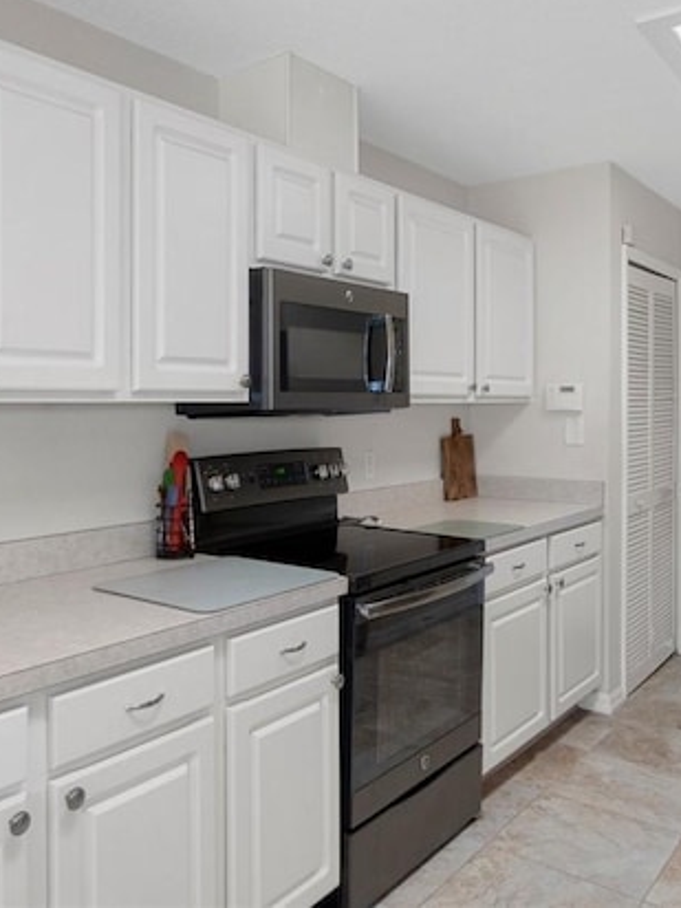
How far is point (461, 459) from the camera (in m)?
3.896
